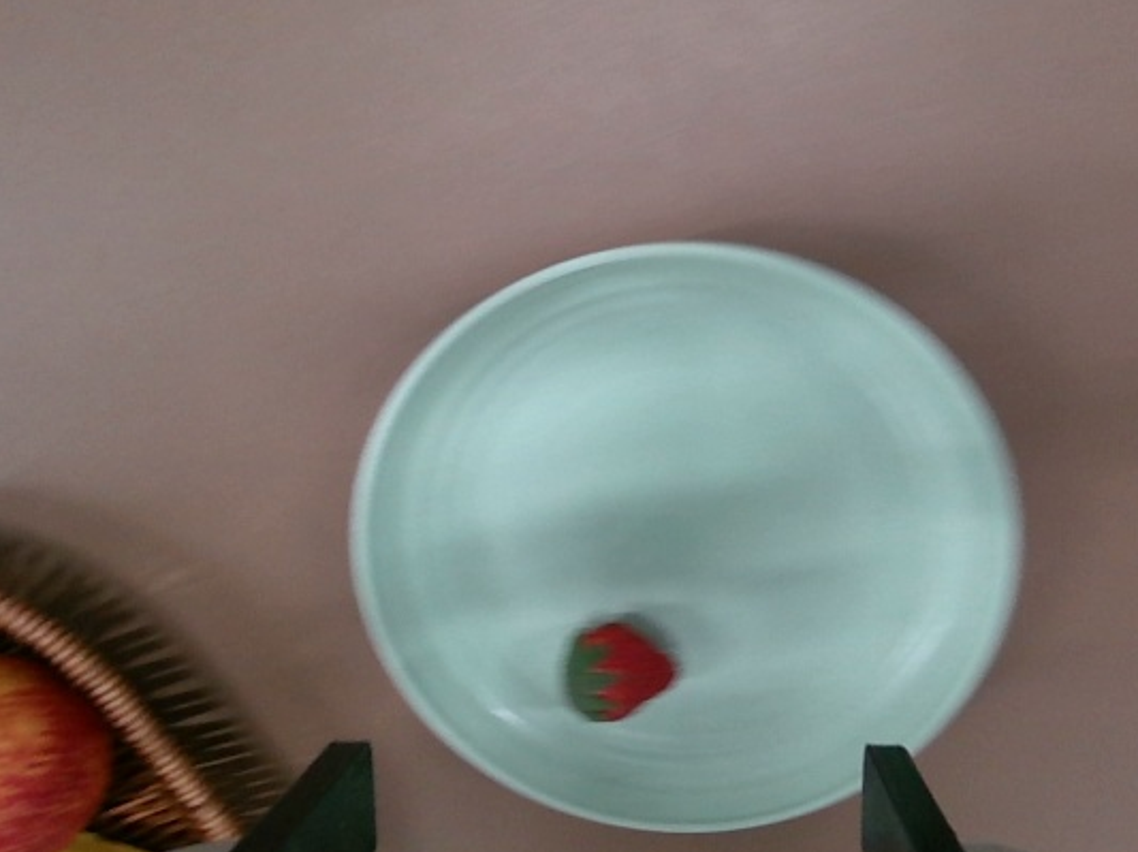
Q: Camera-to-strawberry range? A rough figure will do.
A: Roughly 260 mm.
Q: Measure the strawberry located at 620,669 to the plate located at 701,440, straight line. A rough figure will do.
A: Roughly 76 mm.
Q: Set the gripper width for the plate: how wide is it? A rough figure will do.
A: Roughly 200 mm.
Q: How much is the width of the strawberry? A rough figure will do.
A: Roughly 31 mm.
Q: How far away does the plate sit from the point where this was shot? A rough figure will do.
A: Roughly 256 mm.
